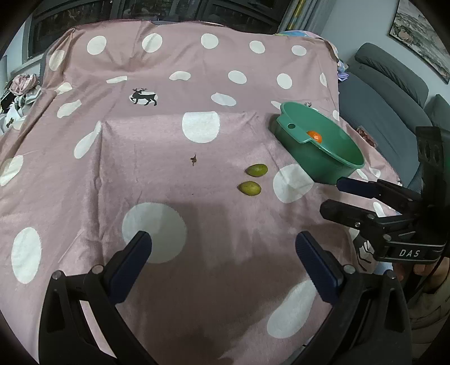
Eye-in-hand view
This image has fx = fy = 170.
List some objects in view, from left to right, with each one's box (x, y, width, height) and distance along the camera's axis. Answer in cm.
- pink polka dot blanket: [0, 20, 397, 345]; 24.6 cm
- green olive fruit: [238, 181, 23, 15]; 22.0 cm
- green olive fruit: [245, 164, 23, 13]; 24.7 cm
- green plastic basin: [270, 102, 94, 83]; 21.6 cm
- orange fruit: [307, 131, 15, 12]; 35.0 cm

